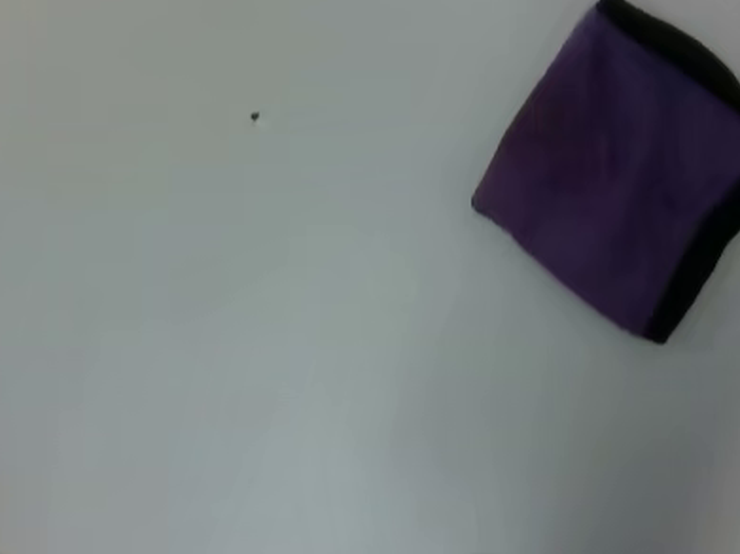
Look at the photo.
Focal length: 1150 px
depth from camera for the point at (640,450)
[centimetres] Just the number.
52.5
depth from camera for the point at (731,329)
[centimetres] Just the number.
52.5
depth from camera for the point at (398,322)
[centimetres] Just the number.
53.2
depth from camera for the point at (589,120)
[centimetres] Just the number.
52.3
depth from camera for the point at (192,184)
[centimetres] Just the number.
53.9
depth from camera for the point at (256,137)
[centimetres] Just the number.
53.9
